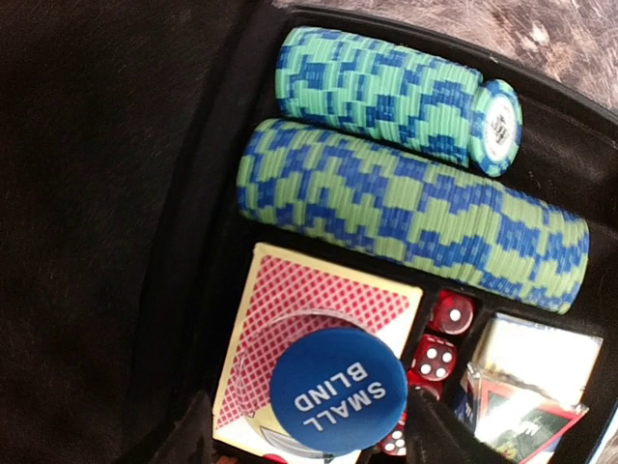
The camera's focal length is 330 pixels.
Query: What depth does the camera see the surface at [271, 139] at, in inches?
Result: 4.2 inches
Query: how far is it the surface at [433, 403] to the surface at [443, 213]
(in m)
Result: 0.057 metres
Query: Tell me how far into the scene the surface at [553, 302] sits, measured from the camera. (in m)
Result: 0.098 metres
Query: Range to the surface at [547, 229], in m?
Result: 0.092 metres
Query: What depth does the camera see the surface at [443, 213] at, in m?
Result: 0.098 metres
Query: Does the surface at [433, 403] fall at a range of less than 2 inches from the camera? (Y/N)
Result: N
